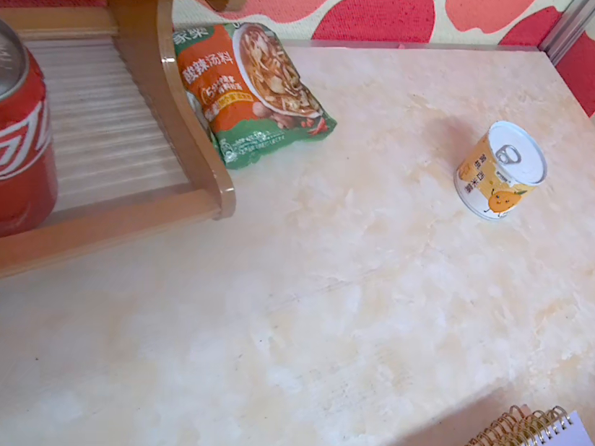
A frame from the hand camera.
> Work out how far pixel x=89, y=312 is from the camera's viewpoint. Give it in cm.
32.8 cm.
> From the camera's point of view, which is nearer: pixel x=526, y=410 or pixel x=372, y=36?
Pixel x=526, y=410.
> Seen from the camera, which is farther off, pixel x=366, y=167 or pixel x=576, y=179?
Pixel x=576, y=179.
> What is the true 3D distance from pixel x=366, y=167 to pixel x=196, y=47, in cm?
16.9 cm.
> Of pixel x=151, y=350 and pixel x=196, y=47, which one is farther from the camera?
Pixel x=196, y=47.
